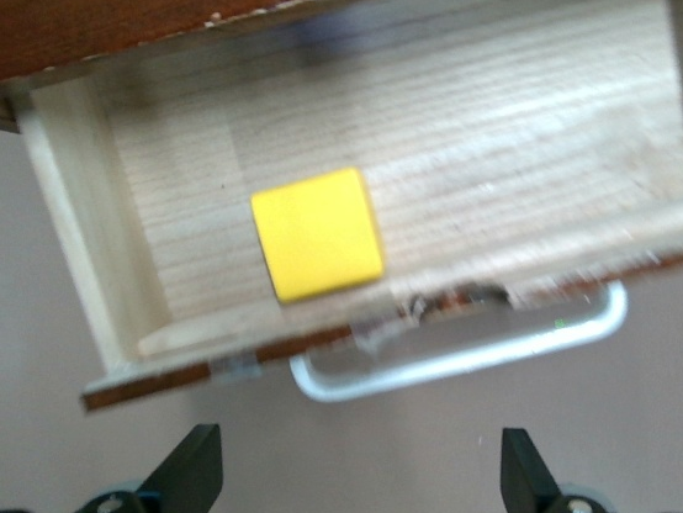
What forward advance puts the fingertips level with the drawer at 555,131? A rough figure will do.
Around 10 centimeters forward.

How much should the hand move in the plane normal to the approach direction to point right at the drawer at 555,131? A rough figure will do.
It's 9 centimeters to the right and 12 centimeters up.

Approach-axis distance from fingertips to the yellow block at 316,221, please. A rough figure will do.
Around 5 centimeters to go.

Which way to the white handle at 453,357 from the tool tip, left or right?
Right for the white handle at 453,357.

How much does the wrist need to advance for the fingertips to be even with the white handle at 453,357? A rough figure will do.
7 centimeters more.

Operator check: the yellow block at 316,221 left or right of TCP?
Left, no doubt.

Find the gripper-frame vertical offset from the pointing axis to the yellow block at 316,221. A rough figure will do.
Shift 7 centimeters up.

